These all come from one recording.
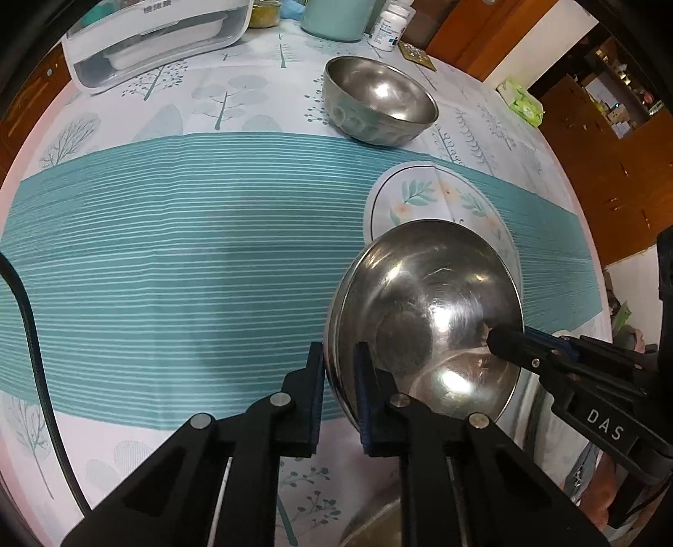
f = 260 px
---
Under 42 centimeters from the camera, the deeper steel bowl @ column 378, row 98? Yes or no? Yes
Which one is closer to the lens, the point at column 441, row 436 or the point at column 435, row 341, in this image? Going with the point at column 441, row 436.
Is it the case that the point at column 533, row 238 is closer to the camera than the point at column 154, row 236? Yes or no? No
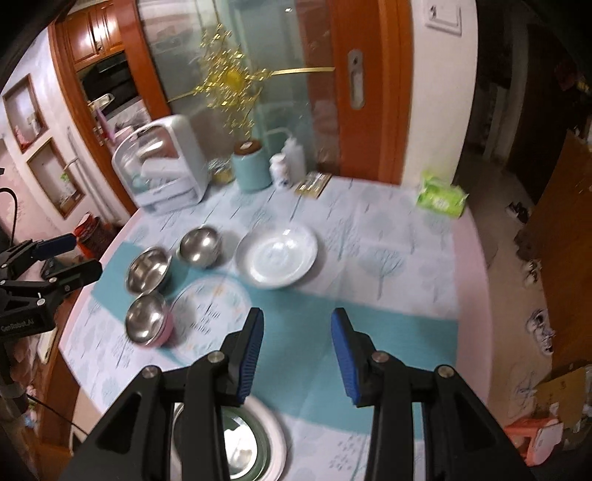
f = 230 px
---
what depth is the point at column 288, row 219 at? That's 56.9 centimeters.
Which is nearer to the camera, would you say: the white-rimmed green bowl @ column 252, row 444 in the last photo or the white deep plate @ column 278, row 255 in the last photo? The white-rimmed green bowl is in front.
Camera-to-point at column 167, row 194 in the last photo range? Close to 59.6 centimeters.
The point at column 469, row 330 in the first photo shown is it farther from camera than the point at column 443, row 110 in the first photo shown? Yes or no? No
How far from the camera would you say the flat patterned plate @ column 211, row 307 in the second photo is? It's roughly 44.3 centimeters from the lens.
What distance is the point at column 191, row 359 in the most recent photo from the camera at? 37.6 centimeters from the camera.
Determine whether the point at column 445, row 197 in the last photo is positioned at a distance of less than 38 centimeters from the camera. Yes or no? No
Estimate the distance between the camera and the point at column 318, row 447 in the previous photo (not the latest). 14.5 centimeters.
